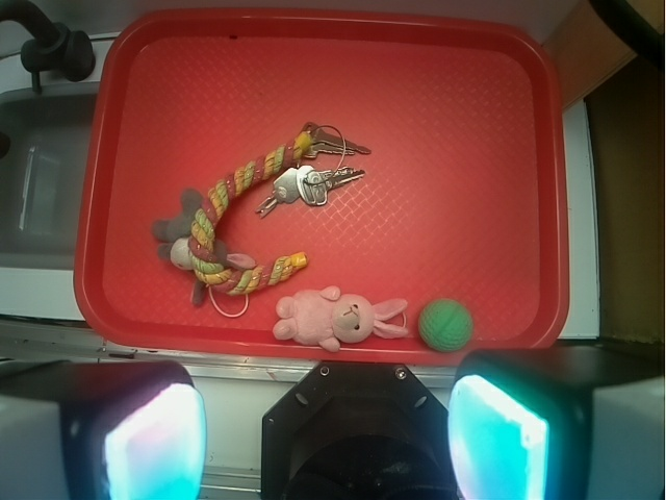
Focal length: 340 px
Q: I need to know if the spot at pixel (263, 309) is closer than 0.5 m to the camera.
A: Yep.
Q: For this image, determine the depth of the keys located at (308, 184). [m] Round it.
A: Relative to the camera, the keys located at (308, 184) sit at a depth of 0.29 m.
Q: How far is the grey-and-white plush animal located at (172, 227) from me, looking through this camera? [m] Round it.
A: The grey-and-white plush animal located at (172, 227) is at a depth of 0.27 m.
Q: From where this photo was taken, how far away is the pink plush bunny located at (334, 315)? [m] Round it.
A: The estimated depth of the pink plush bunny located at (334, 315) from the camera is 0.27 m.
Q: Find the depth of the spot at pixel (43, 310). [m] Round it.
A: From the look of it, the spot at pixel (43, 310) is 0.30 m from the camera.
